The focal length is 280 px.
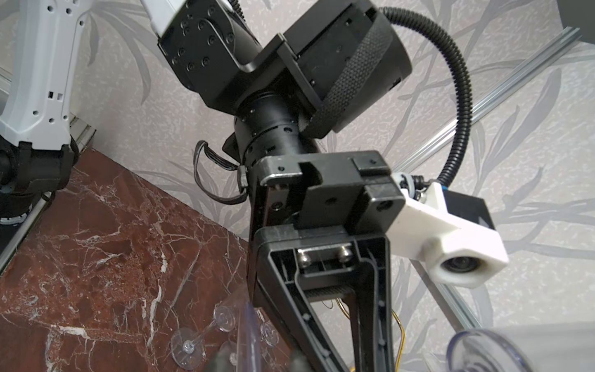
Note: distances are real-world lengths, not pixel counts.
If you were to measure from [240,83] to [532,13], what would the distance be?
2.845 feet

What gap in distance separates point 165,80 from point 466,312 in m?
0.801

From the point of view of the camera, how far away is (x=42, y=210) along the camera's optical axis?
407mm

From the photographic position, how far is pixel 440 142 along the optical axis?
2.920ft

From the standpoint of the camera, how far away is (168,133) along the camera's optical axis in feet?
2.262

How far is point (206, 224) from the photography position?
757 mm

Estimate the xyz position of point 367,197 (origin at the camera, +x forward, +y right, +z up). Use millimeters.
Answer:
(133, 30, -5)

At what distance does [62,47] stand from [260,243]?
341mm

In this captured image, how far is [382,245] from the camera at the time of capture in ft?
0.479

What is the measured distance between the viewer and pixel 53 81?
29.2cm

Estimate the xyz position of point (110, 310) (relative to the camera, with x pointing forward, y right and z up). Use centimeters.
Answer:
(40.2, -30.6, -19.1)

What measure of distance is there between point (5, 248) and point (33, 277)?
0.178 ft

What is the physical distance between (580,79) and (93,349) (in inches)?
43.55

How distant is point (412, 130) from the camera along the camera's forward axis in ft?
2.871

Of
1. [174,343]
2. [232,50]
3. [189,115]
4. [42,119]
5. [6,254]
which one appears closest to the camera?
[232,50]

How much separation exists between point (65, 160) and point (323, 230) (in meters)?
0.391

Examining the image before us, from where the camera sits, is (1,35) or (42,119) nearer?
(42,119)

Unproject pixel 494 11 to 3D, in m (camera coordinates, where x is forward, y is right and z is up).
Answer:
(0.744, 0.437, 0.369)

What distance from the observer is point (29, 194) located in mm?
327

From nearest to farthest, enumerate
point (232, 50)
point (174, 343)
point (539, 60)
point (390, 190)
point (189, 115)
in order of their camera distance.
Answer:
point (390, 190)
point (232, 50)
point (174, 343)
point (189, 115)
point (539, 60)

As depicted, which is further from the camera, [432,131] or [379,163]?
[432,131]

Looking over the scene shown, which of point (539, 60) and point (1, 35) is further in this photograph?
point (539, 60)

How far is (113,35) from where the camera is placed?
0.549 meters
